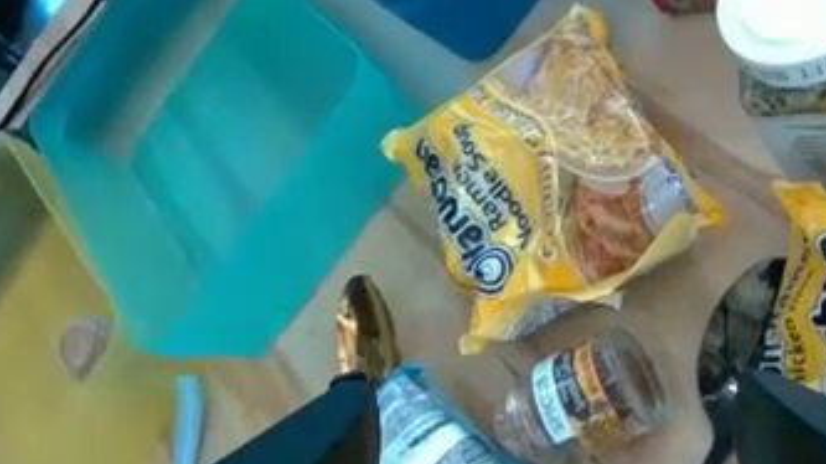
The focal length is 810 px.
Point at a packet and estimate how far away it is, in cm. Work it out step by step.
Pixel: (571, 202)
Endpoints: (444, 247), (646, 121)
Size in the image = √((646 - 444)² + (247 - 121)²) = 238 px
Actual size ≈ 9.9 cm
Depth = focal length · actual size / size in the image = 810 · 9.9 / 238 = 33.7 cm
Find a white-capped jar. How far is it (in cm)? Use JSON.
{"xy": [809, 13], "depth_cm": 21.6}
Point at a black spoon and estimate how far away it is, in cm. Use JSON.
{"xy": [732, 336], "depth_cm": 28.7}
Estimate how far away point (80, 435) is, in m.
0.443
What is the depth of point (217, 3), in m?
0.564
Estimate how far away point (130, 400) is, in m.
0.452
